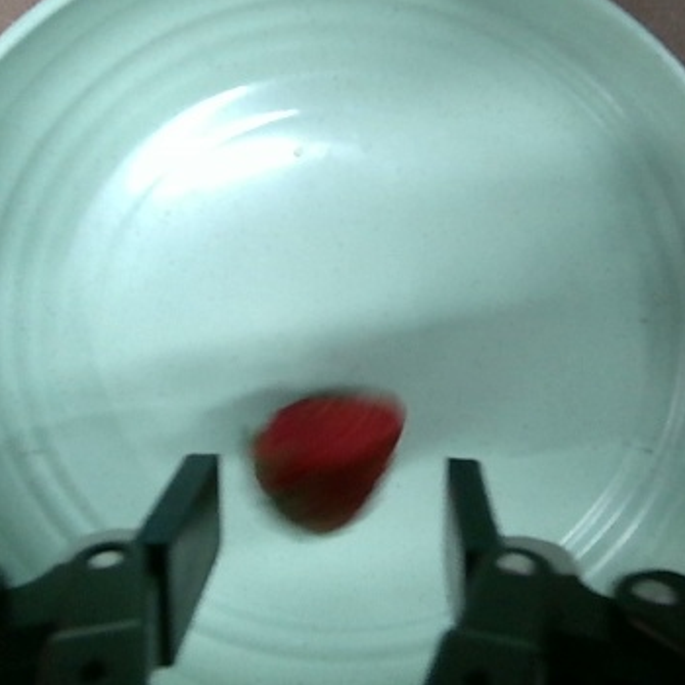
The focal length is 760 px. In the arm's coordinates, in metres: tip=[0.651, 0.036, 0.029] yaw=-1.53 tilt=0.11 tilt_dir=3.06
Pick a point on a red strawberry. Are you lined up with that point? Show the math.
Red strawberry: at (327, 456)
Where the gripper would land: (334, 494)
Offset right in the picture ≈ -0.002 m
Offset up in the picture ≈ 0.009 m
Picture right, in the arm's axes = (cos(yaw), sin(yaw)) = (cos(-1.53), sin(-1.53)) = (0.041, -0.999)
Picture up, in the arm's axes = (-sin(yaw), cos(yaw)) = (0.999, 0.041)
Move = offset right × picture right + offset up × picture up = -0.002 × (0.041, -0.999) + 0.009 × (0.999, 0.041) = (0.009, 0.002) m
New position = tip + move = (0.651, 0.036) + (0.009, 0.002) = (0.660, 0.038) m
Length of the move = √(0.009² + 0.002²) = 0.009 m
Lined up (within 0.02 m)? 0.009 < 0.02, so yes
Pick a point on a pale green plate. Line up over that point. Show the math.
Pale green plate: at (20, 153)
Where the gripper would land: (334, 494)
Offset right in the picture ≈ -0.066 m
Offset up in the picture ≈ 0.081 m
Picture right, in the arm's axes = (cos(yaw), sin(yaw)) = (cos(-1.53), sin(-1.53)) = (0.041, -0.999)
Picture up, in the arm's axes = (-sin(yaw), cos(yaw)) = (0.999, 0.041)
Move = offset right × picture right + offset up × picture up = -0.066 × (0.041, -0.999) + 0.081 × (0.999, 0.041) = (0.078, 0.069) m
New position = tip + move = (0.651, 0.036) + (0.078, 0.069) = (0.729, 0.105) m
Length of the move = √(0.078² + 0.069²) = 0.104 m
Lined up before moving (within 0.02 m)? 0.104 ≥ 0.02, so no
